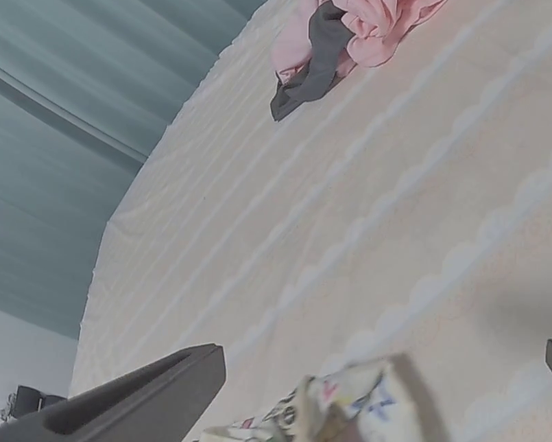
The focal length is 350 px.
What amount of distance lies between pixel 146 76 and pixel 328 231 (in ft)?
4.858

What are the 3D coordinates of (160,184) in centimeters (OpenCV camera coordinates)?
(-31.5, -9.3, 97.2)

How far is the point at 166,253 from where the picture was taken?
65.4 centimetres

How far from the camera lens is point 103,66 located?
1.434m

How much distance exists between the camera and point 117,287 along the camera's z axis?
0.899 meters

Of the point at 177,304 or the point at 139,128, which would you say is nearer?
the point at 177,304

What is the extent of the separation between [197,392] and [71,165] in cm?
189.2

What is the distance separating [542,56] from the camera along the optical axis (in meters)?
0.174

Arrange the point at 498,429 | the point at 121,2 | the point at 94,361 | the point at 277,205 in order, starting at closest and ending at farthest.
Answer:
the point at 498,429, the point at 277,205, the point at 94,361, the point at 121,2

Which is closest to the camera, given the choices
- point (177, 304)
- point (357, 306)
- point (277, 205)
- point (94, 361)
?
point (357, 306)

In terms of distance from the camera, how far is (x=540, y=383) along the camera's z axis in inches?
4.91

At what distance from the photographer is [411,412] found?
6.52 inches

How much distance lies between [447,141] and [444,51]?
102mm

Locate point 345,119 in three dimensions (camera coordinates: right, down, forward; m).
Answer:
(0.068, -0.101, 0.343)

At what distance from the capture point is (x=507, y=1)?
215mm

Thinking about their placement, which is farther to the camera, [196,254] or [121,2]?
[121,2]

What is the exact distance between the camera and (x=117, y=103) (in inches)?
60.91

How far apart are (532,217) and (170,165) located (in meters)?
0.931

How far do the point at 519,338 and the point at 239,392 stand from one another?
24.7 cm

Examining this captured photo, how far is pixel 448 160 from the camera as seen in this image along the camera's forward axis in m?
0.216

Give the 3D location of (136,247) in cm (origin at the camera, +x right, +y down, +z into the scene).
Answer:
(-34.5, 6.8, 89.2)

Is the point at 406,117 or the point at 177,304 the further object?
the point at 177,304

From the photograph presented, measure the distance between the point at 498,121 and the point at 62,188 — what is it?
199.1cm
